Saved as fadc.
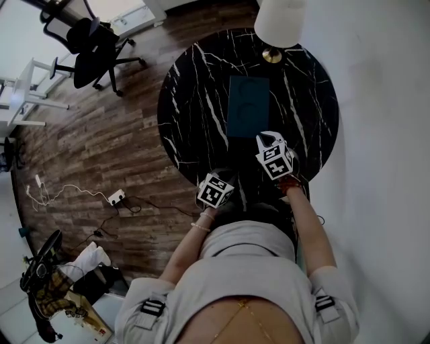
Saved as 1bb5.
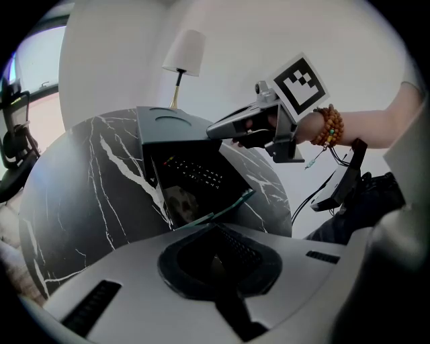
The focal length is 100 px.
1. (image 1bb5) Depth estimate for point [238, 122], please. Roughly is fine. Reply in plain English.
From where the picture was taken, point [238, 122] is about 14 cm away.
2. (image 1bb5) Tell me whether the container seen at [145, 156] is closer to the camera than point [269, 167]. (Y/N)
Y
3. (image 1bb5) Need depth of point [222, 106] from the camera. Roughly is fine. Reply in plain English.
From the lens, point [222, 106] is about 53 cm away.
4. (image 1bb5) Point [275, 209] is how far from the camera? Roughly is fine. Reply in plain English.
The depth of point [275, 209] is 21 cm.
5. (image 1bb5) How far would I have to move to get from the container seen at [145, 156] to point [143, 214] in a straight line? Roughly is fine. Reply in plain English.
From the container seen at [145, 156] to point [143, 214] it is 8 cm.
